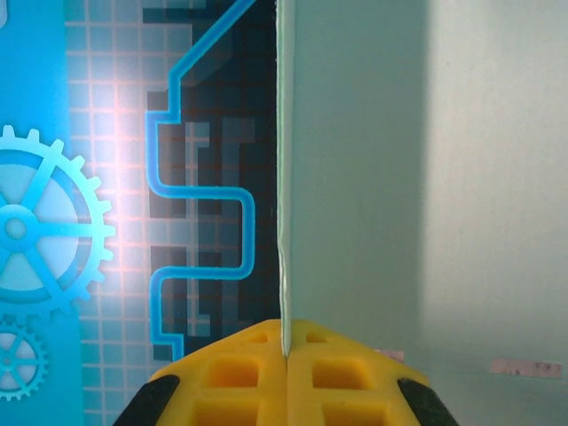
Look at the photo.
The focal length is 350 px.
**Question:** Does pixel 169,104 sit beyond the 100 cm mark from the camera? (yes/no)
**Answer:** no

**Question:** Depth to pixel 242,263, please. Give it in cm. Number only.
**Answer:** 49.6

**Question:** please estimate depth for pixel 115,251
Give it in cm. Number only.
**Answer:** 50.0

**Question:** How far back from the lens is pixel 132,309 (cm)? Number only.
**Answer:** 50.9

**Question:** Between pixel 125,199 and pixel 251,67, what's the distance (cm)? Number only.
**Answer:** 25.5

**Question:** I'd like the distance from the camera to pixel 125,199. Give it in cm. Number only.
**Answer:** 49.1

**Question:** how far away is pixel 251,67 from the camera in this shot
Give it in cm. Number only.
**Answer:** 46.5

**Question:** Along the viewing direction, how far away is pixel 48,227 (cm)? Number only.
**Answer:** 49.7

